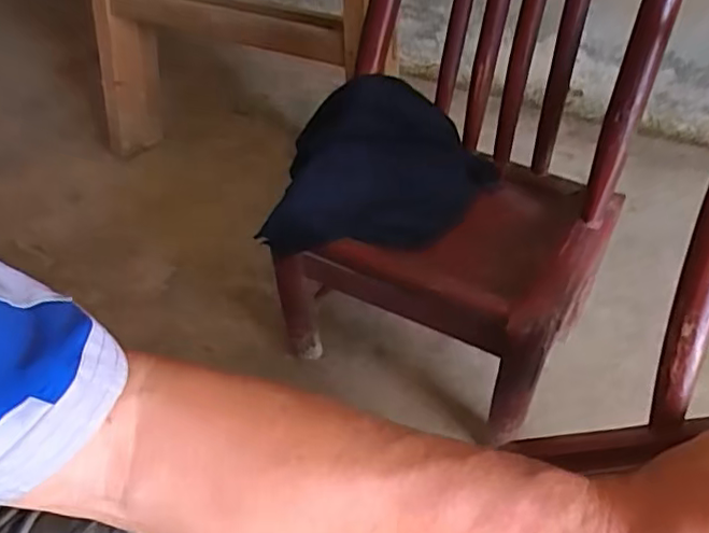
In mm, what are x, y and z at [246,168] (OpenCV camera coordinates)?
(-220, -200, 1305)

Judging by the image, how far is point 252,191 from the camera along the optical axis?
1268 millimetres

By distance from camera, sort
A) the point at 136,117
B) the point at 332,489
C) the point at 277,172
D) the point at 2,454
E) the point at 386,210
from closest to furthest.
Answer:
the point at 2,454, the point at 332,489, the point at 386,210, the point at 277,172, the point at 136,117

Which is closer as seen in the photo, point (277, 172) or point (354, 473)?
point (354, 473)

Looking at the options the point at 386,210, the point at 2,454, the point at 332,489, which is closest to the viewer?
the point at 2,454

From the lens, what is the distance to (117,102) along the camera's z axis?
1.385 meters

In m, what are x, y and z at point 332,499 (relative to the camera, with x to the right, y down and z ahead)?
(-0.010, 0.104, 0.287)

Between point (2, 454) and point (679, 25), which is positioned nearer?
point (2, 454)

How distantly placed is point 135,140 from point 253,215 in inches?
16.24

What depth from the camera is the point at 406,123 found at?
78.1 cm

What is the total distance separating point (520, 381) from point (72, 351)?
1.682 feet

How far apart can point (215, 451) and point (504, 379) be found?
1.547ft

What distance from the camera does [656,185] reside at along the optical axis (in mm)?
1106

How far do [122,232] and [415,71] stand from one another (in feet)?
2.223

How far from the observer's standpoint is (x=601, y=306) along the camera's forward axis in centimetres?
97.9

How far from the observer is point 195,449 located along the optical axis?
0.289m

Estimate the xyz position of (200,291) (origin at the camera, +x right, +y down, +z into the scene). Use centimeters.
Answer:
(-25.6, 4.1, 106.2)

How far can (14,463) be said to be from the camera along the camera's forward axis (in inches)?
10.21

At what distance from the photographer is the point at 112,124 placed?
146.8 cm

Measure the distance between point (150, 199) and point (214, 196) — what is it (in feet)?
0.426

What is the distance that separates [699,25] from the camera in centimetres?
102.1

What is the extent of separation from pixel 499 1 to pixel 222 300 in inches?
25.09

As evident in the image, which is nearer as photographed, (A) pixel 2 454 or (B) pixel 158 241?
(A) pixel 2 454
